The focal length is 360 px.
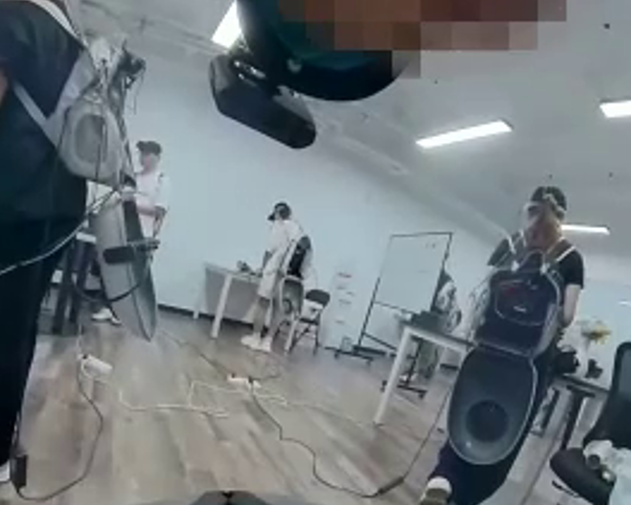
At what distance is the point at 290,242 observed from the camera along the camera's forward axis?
3745mm

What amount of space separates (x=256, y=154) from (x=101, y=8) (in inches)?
101.12

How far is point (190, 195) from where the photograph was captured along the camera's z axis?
4457 mm

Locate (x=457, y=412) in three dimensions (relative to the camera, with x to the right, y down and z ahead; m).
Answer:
(0.667, 0.689, 1.526)

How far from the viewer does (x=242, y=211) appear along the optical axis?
15.625 ft

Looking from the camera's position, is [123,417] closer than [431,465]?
Yes

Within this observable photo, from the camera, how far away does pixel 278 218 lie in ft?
12.69

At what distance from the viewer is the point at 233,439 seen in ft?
5.12

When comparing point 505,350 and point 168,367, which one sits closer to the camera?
point 505,350

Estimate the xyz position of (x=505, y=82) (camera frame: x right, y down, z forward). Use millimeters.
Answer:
(2297, -2036, 4180)

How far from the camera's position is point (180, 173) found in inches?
173.17

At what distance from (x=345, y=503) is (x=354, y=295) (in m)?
4.22

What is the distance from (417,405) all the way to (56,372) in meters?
3.17

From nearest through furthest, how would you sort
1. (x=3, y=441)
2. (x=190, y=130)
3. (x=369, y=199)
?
(x=3, y=441)
(x=190, y=130)
(x=369, y=199)

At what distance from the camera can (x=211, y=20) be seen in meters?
3.67

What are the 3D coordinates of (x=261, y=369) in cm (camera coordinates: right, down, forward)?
(-44.4, 101.3, 298.5)

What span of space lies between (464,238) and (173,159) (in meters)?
4.74

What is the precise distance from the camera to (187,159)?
4.43 meters

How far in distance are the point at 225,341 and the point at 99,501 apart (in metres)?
2.93

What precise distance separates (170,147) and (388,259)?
3.22 metres

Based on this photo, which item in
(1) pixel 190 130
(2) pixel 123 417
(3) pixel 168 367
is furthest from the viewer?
(1) pixel 190 130

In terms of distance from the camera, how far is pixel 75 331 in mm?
2329
